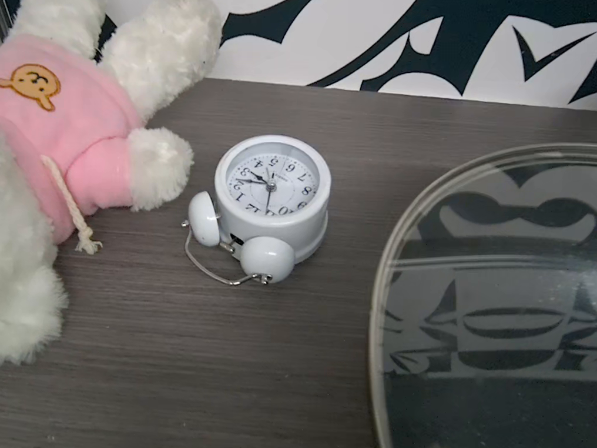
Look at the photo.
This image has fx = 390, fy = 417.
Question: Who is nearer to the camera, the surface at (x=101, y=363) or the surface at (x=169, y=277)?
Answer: the surface at (x=101, y=363)

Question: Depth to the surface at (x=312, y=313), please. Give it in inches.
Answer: approx. 10.5 inches

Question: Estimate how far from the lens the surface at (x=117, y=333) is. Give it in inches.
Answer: approx. 9.0 inches

